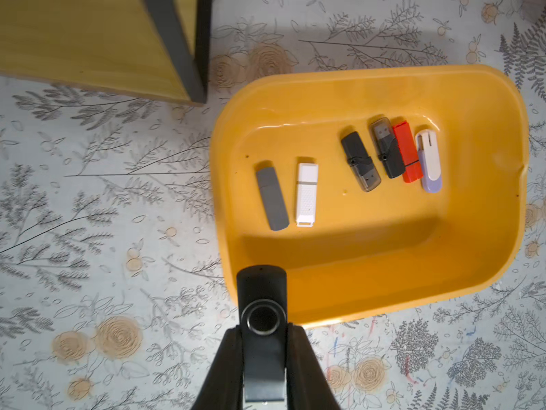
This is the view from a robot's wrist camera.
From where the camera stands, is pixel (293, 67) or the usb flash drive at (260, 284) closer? The usb flash drive at (260, 284)
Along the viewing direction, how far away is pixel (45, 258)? 181 millimeters
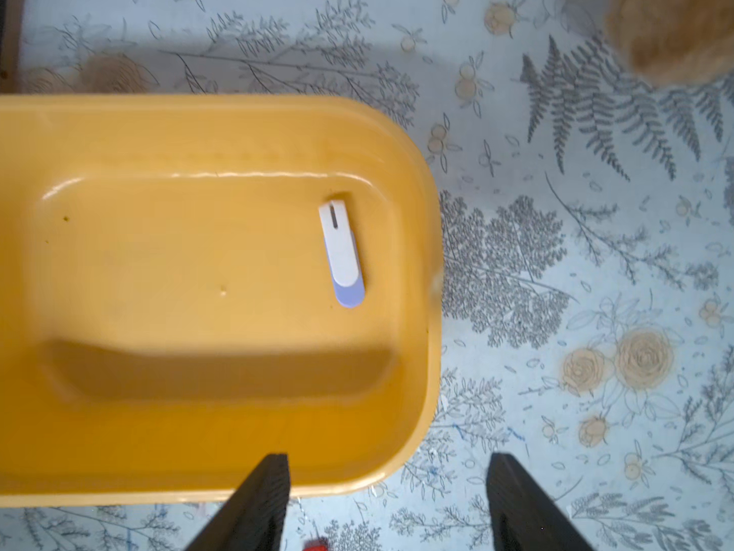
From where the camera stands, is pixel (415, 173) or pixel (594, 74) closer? Pixel (415, 173)
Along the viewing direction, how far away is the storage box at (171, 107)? 147 millimeters
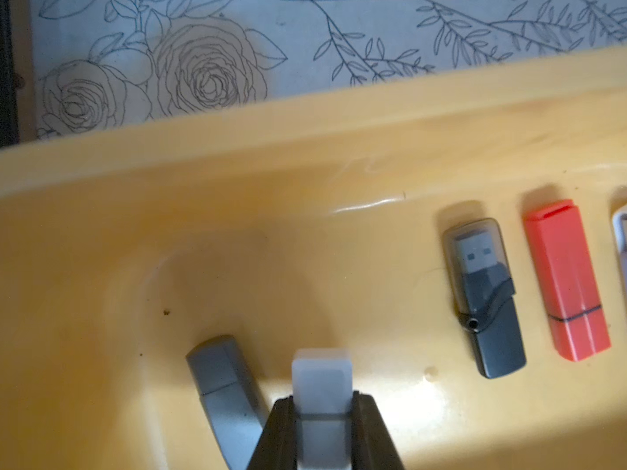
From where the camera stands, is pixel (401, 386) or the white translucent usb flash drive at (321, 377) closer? The white translucent usb flash drive at (321, 377)
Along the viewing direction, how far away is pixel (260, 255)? 100 millimeters
